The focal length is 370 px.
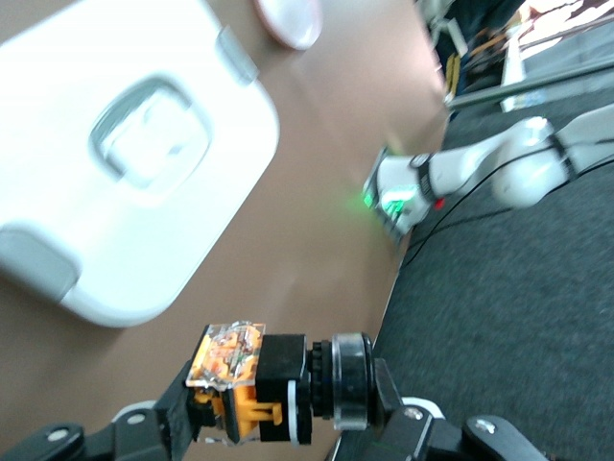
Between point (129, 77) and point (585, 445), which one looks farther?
point (585, 445)

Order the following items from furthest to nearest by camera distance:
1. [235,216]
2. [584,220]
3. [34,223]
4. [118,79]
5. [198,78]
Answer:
1. [584,220]
2. [235,216]
3. [198,78]
4. [118,79]
5. [34,223]

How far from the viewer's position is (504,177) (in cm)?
76.2

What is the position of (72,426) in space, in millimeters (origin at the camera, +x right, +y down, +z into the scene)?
(-69, 56, 107)

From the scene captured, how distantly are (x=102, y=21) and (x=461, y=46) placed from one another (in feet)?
7.350

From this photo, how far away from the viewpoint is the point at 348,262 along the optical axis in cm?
88.6

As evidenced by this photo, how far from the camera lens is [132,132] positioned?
352mm

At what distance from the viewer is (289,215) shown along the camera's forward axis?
2.422 feet

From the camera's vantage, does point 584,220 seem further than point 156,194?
Yes

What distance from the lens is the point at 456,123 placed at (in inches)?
60.12

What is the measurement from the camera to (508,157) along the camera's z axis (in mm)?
772

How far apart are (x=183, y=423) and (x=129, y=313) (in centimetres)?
24.6

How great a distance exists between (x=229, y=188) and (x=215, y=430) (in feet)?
1.095

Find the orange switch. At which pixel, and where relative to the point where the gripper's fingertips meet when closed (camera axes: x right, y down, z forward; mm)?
[251,386], offset (-9, -12, -41)

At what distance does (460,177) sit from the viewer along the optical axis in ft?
2.809

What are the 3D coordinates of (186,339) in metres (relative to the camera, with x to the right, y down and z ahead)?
(-0.184, 0.156, 0.551)

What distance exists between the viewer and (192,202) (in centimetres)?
39.9

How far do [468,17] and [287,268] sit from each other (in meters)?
2.057
